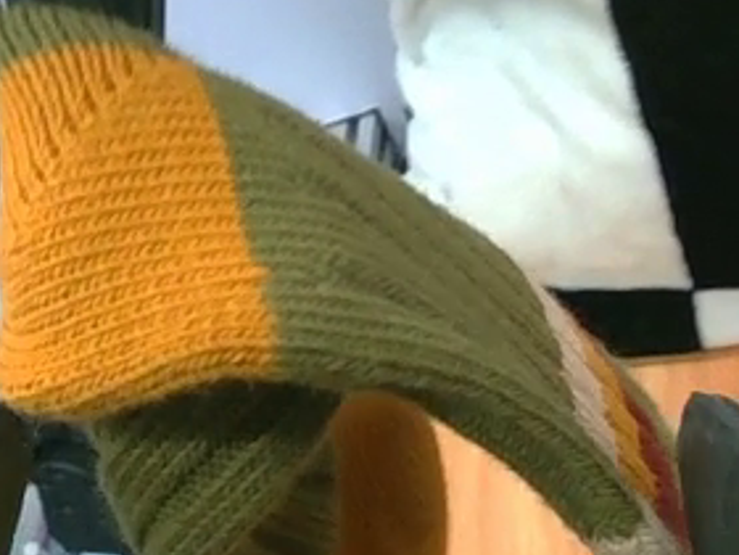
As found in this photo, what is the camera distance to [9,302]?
11.6cm

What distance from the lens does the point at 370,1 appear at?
64.8 centimetres

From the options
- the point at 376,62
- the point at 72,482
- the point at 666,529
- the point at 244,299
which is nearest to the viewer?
the point at 244,299

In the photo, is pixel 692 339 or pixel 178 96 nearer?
pixel 178 96

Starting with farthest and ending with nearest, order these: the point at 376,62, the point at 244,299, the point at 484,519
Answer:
the point at 376,62 > the point at 484,519 > the point at 244,299

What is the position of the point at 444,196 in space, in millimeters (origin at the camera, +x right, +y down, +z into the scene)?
(31, -33, 471)

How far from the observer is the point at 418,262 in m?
0.123

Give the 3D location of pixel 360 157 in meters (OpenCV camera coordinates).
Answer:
(-0.001, -0.014, 0.129)

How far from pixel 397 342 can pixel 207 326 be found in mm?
19

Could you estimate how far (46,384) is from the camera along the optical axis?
11.2cm

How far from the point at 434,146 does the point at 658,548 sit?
34.7 cm

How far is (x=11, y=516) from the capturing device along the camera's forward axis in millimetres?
145

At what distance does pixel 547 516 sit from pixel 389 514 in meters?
0.295

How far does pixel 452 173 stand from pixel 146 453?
35.4 cm

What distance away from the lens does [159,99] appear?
0.390 ft

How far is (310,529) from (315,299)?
4.4 centimetres

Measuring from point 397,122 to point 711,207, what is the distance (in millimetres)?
312

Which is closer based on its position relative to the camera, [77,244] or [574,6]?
[77,244]

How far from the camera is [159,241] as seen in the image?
4.40 inches

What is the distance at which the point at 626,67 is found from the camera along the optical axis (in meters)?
0.390

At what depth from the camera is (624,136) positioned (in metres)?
0.406

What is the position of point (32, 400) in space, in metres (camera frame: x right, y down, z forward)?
(-0.033, 0.012, 0.113)

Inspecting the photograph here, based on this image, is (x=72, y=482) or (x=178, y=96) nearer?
(x=178, y=96)
